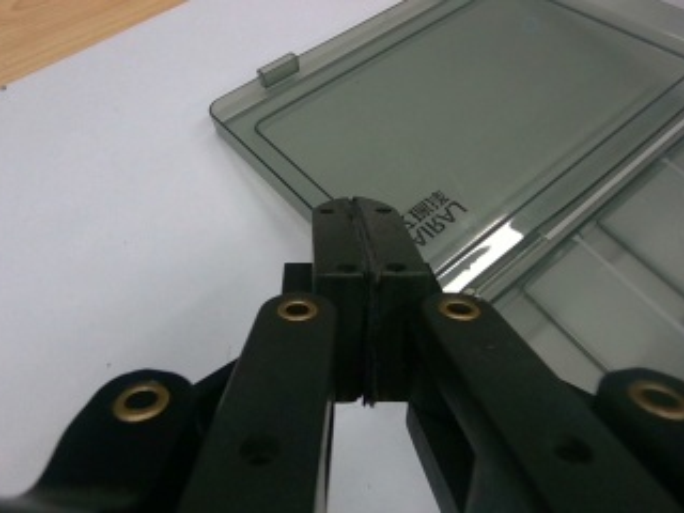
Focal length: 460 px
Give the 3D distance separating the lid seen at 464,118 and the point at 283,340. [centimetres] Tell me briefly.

It's about 17.8cm.

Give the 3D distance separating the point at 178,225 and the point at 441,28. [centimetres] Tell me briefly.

It's about 17.1cm.

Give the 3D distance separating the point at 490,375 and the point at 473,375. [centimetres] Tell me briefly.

It's about 0.2cm.

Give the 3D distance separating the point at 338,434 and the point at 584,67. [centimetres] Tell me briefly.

It's about 21.1cm.

